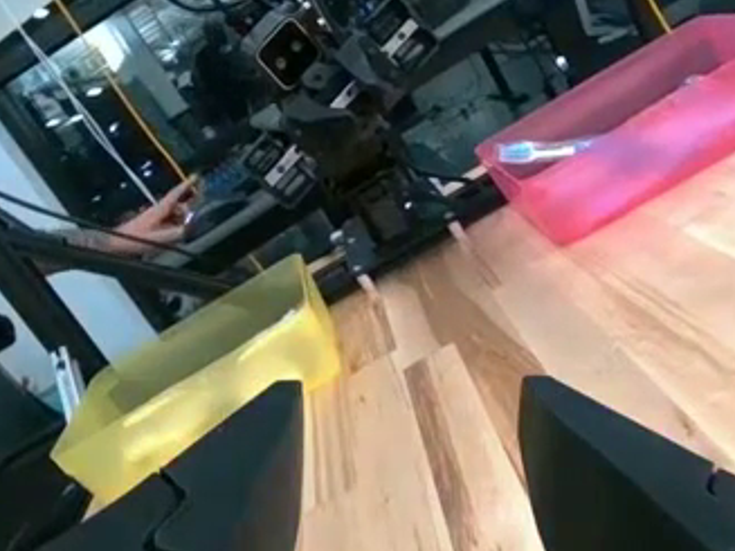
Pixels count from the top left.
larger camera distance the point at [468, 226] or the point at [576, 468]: The point at [468, 226]
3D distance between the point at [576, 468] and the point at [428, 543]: 31 centimetres
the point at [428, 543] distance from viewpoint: 37 centimetres
